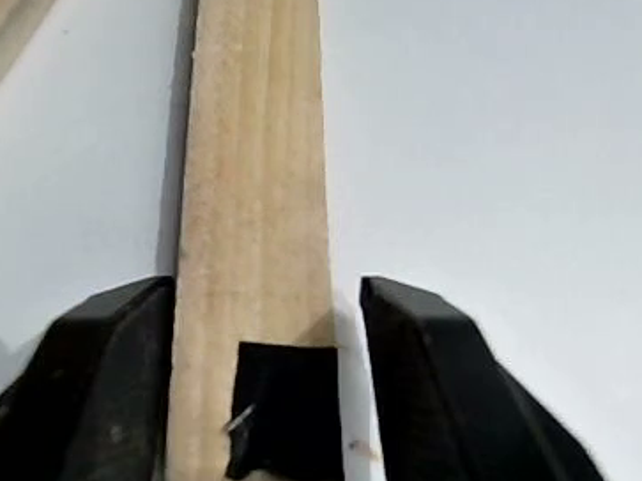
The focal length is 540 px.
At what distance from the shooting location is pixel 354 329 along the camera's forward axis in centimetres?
11.5

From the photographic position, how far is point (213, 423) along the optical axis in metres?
0.083

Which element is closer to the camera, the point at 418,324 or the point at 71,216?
the point at 418,324

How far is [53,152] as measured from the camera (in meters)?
0.117

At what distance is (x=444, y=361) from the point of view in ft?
0.225

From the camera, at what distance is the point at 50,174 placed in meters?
0.115

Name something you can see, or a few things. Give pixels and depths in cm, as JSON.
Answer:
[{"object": "short crossbar", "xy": [252, 105], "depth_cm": 11.3}]

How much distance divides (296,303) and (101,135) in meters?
0.064

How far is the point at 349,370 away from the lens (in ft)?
0.367

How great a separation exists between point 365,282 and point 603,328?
0.059 metres

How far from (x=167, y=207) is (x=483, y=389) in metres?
0.080

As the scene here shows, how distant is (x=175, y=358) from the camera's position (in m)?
0.087

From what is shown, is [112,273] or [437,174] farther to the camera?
[437,174]

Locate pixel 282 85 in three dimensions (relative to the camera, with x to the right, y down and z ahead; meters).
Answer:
(-0.009, -0.033, 0.116)

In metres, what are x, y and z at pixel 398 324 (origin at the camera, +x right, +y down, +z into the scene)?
(0.011, 0.012, 0.080)

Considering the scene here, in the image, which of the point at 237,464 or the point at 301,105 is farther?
the point at 301,105

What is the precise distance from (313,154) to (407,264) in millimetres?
33

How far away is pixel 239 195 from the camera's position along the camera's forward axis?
10.3 centimetres
